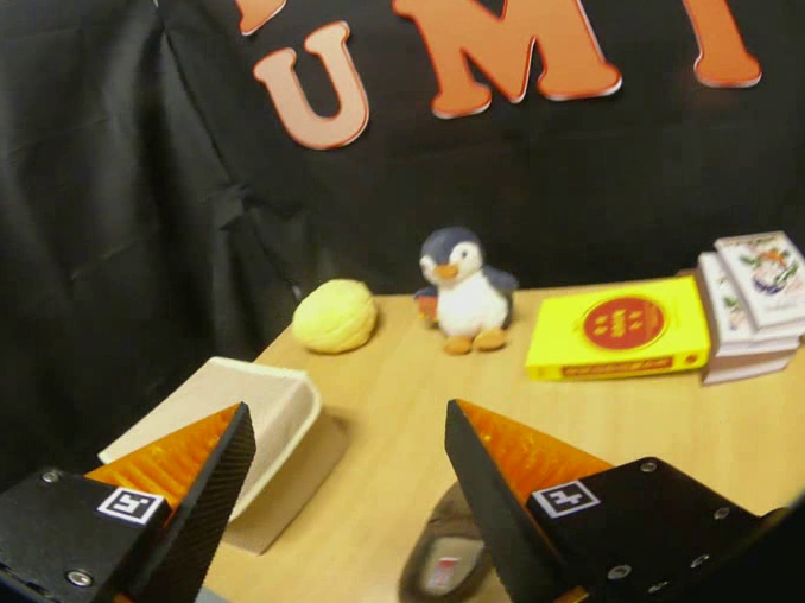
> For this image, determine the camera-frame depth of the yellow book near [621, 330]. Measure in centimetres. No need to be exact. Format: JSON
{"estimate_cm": 42}
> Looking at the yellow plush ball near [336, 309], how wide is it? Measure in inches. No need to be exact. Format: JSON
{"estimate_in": 6}
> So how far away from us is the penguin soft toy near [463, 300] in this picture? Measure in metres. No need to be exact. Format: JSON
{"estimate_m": 0.57}
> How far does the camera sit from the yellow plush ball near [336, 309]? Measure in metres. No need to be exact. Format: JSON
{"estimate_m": 0.69}
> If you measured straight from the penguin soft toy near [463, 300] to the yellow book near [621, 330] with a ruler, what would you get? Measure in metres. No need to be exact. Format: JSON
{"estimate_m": 0.24}
